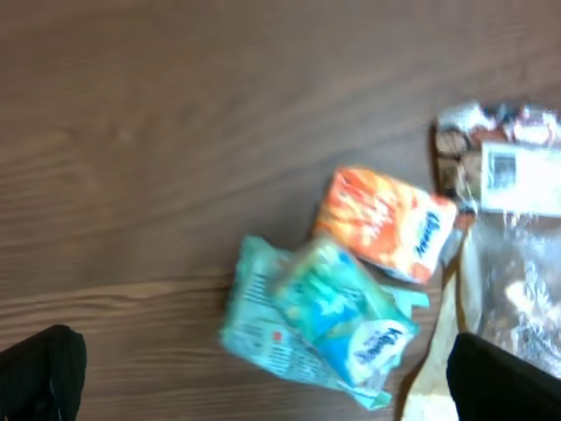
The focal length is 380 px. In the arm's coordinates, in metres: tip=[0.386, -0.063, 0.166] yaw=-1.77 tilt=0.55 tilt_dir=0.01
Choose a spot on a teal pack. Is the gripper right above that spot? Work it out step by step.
Teal pack: pixel (321, 313)
Spot straight below the gripper: (287, 292)
Offset right in the image ≈ 0.018 m
Offset up in the image ≈ -0.011 m
Image right, in the arm's axes = (cos(yaw), sin(yaw)) = (cos(-1.77), sin(-1.77)) = (-0.198, -0.980)
Image up, in the arm's axes = (-sin(yaw), cos(yaw)) = (0.980, -0.198)
Move = offset right · image right + offset up · image up = 0.018 · (-0.198, -0.980) + (-0.011) · (0.980, -0.198) = (-0.014, -0.015) m
New position = tip + move = (0.386, -0.063) + (-0.014, -0.015) = (0.372, -0.078) m
Length of the move = √((-0.014)² + (-0.015)²) = 0.021 m
Lined up (within 0.02 m)? 0.021 ≥ 0.02, so no
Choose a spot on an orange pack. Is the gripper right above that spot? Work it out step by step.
Orange pack: pixel (385, 224)
Spot straight below the gripper: (287, 292)
Offset right in the image ≈ 0.058 m
Offset up in the image ≈ 0.039 m
Image right, in the arm's axes = (cos(yaw), sin(yaw)) = (cos(-1.77), sin(-1.77)) = (-0.198, -0.980)
Image up, in the arm's axes = (-sin(yaw), cos(yaw)) = (0.980, -0.198)
Move = offset right · image right + offset up · image up = 0.058 · (-0.198, -0.980) + 0.039 · (0.980, -0.198) = (0.027, -0.065) m
New position = tip + move = (0.386, -0.063) + (0.027, -0.065) = (0.413, -0.128) m
Length of the move = √(0.027² + (-0.065)²) = 0.070 m
Lined up (within 0.02 m)? 0.070 ≥ 0.02, so no
